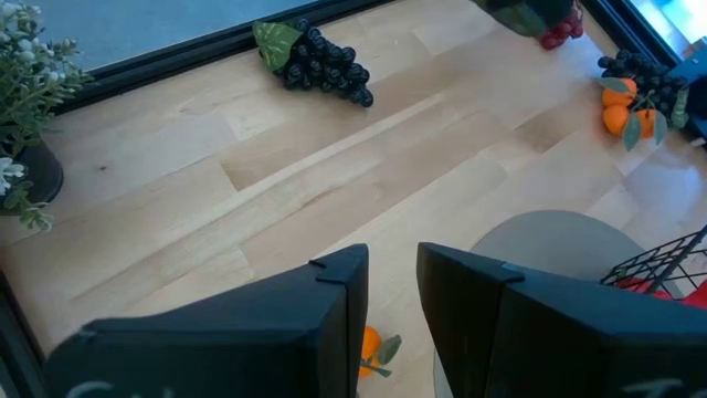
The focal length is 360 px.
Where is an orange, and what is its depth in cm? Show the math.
Position in the image: (614, 115)
Opposite edges: (609, 132), (619, 106)
Size in pixels = sqrt((619 - 609)**2 + (132 - 106)**2) = 28 px
Physical size ~ 3.7 cm
Depth = focal length * physical size / size in pixels = 360 * 3.7 / 28 = 47.6 cm
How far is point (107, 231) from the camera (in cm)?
31.0
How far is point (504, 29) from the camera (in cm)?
52.6
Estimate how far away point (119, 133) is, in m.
0.338
